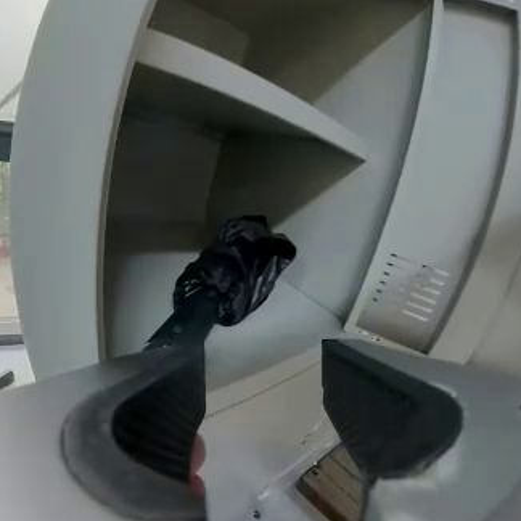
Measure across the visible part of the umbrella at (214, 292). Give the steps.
Actual size ≈ 7.2 cm
Endpoints: (186, 266), (243, 319)
Apparent size = √((243 - 186)² + (319 - 266)²) = 78 px
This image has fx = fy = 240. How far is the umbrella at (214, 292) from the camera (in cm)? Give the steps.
Depth = focal length × actual size / apparent size = 240 × 7.2 / 78 = 22.2 cm
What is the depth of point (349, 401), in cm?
7.0
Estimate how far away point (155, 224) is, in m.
0.46
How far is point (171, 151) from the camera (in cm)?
46.1
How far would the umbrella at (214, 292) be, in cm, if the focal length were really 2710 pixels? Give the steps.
Depth = focal length × actual size / apparent size = 2710 × 7.2 / 78 = 250.2 cm
